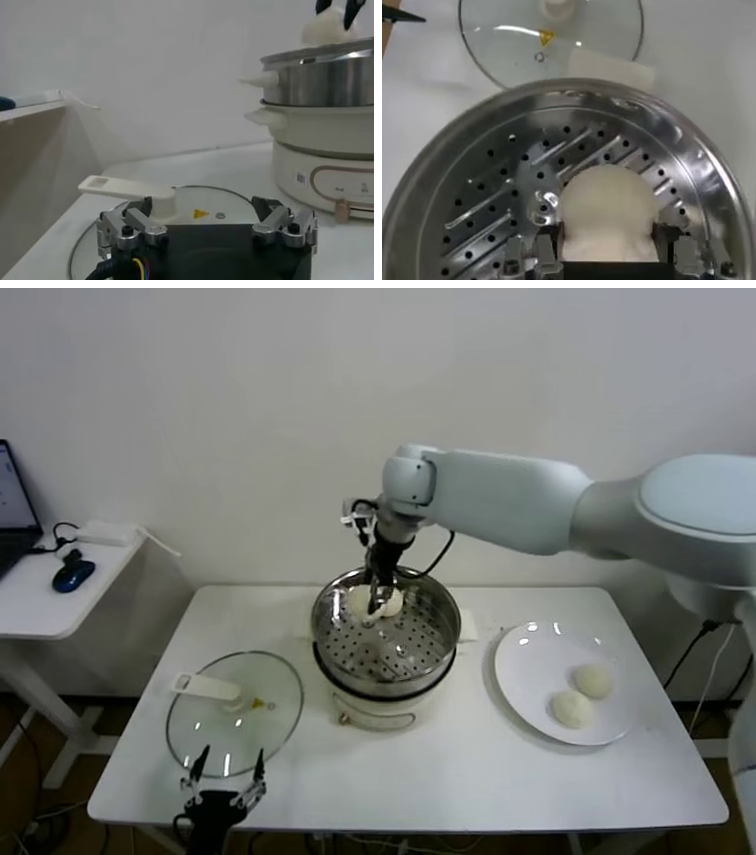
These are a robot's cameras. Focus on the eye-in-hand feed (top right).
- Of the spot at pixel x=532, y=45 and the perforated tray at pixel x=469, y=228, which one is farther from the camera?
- the spot at pixel x=532, y=45
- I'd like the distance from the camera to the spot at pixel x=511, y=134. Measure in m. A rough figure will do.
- 0.33 meters
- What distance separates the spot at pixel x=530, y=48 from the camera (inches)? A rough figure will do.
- 20 inches
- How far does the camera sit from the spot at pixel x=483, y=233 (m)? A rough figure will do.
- 0.31 meters
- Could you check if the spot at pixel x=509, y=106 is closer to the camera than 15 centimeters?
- no
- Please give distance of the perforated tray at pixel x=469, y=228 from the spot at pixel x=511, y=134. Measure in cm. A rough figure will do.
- 10 centimeters
